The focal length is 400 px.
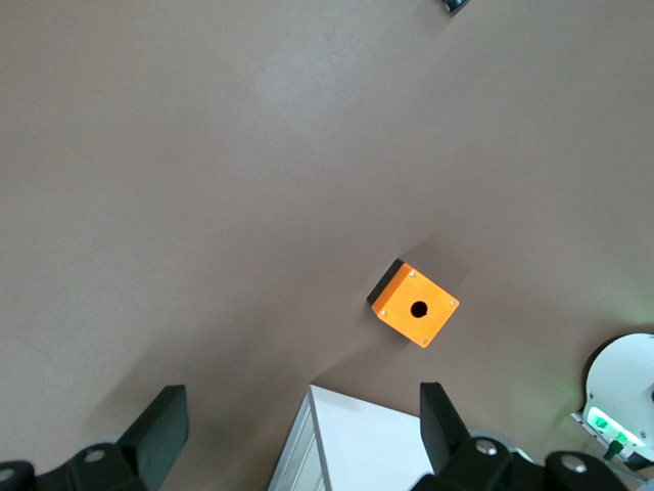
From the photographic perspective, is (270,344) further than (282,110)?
Yes

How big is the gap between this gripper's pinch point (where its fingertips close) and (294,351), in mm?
378

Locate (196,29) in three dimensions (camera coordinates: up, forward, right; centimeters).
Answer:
(24.7, 44.4, -15.0)

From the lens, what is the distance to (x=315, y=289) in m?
0.519

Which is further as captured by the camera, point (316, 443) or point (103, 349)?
point (103, 349)

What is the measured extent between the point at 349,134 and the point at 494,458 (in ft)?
1.422

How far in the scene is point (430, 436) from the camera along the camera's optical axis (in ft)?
0.443

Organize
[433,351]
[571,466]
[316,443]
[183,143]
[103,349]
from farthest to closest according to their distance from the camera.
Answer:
[433,351]
[103,349]
[183,143]
[316,443]
[571,466]

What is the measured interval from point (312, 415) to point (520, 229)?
1.209 ft

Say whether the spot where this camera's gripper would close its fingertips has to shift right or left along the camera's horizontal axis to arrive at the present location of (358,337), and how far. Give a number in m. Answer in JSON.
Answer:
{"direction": "right", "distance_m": 0.050}

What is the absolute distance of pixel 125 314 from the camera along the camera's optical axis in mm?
494

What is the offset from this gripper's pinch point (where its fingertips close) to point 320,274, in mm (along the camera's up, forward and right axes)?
(24, 352, -1)

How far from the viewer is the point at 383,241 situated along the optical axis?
0.518 metres

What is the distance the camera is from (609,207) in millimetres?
549

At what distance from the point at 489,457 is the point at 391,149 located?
0.436 meters

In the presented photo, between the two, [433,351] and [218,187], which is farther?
[433,351]

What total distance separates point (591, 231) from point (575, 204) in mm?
49

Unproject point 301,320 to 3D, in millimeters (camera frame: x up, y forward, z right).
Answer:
(-97, 524, -36)

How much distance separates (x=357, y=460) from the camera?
0.405 m

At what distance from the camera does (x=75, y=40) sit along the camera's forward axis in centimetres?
43.1

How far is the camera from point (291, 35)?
458 millimetres

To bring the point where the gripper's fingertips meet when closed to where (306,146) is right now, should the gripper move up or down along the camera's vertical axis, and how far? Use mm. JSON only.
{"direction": "up", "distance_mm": 182}

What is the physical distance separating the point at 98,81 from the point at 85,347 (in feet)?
1.055

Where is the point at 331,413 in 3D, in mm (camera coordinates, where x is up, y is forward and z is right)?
(-203, 481, 3)

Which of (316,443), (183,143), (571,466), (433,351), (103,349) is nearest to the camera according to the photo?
(571,466)

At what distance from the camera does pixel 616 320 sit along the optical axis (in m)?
0.586

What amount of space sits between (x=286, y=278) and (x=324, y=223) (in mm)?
86
